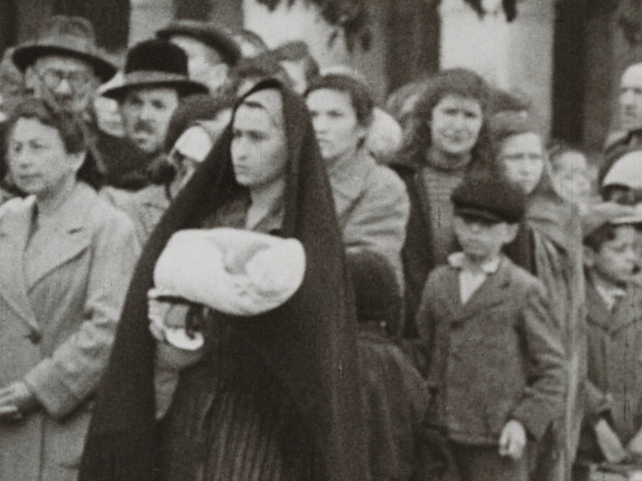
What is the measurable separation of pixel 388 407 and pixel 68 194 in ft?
4.30

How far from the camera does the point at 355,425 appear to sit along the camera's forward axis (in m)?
6.78

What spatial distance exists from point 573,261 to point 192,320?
1.64 meters

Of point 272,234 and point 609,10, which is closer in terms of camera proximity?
point 272,234

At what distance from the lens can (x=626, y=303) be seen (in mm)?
7618

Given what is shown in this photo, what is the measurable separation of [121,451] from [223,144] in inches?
41.7

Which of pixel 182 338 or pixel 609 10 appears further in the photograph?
pixel 609 10

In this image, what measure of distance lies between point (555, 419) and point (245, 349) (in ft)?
4.48

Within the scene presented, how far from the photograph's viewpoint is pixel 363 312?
6901 millimetres

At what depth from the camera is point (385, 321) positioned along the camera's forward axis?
6969 mm

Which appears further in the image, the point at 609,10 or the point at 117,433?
the point at 609,10

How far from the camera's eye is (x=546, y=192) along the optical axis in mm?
7555

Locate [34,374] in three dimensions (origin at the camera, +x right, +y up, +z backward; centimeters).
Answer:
(-96, -45, -686)

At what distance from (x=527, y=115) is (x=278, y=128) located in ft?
4.48

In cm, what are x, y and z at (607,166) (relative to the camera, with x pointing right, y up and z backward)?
(109, 28, -779)

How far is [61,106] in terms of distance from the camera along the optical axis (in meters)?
7.04

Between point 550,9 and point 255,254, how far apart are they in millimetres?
1964

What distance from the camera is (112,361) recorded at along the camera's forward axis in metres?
6.74

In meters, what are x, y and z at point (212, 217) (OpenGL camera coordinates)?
(-0.36, 0.08, -6.73)

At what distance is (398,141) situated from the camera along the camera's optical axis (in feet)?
24.3

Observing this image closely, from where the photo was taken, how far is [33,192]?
6957 millimetres
